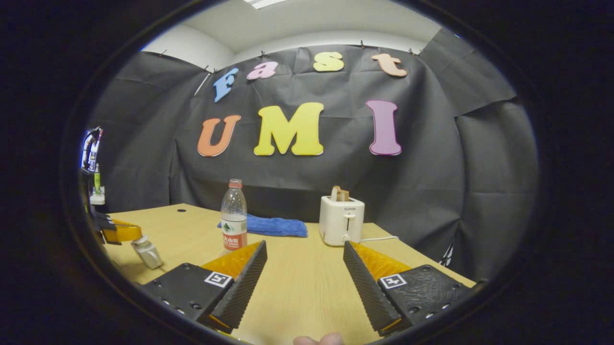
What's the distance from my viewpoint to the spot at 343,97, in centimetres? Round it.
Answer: 68
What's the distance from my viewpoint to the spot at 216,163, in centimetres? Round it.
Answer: 82
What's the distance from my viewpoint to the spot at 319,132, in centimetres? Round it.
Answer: 72
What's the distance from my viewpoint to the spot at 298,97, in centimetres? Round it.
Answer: 73
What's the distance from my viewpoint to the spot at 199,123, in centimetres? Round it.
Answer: 84
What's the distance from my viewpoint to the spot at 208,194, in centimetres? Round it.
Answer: 82
